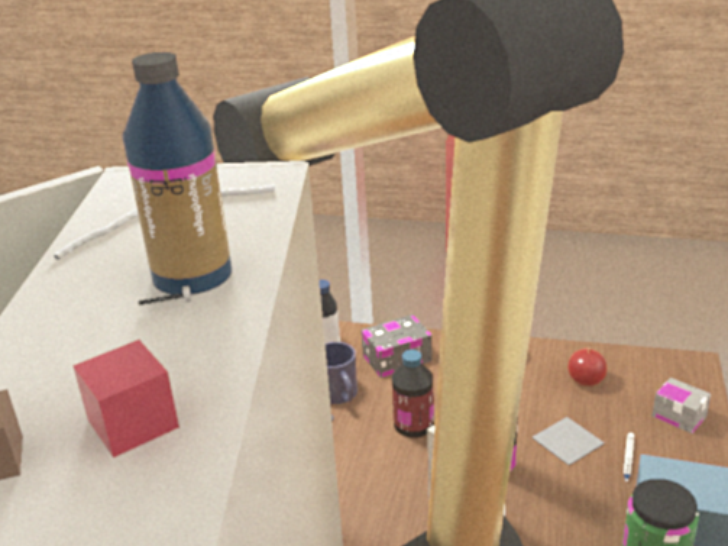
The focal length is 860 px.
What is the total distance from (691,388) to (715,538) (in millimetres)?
298

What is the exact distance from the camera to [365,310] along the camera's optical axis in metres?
2.800

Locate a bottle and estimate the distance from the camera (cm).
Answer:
(175, 181), 59.5 cm

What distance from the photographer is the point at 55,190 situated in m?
0.832

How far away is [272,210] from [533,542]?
0.722m

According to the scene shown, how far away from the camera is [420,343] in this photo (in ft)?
5.167

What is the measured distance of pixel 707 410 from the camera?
4.690ft

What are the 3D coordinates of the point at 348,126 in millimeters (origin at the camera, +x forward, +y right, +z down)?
(843, -16, -144)

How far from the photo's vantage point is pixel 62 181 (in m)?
0.835

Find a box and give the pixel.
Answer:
[680, 404]

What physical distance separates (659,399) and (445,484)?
650mm

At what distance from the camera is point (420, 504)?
1.303m

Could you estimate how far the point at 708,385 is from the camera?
1.508 m

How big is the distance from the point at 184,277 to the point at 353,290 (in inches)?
83.15

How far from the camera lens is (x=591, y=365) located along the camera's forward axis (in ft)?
4.880

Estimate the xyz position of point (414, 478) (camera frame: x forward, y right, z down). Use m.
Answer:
(1.350, 0.079, 0.322)
